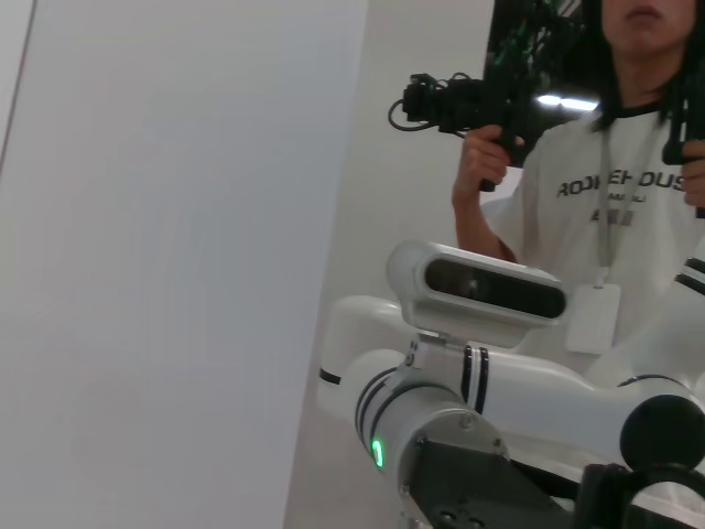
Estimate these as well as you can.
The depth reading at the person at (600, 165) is 1083 mm.
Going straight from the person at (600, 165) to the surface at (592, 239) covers 119 mm.
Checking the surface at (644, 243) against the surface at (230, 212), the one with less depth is the surface at (230, 212).
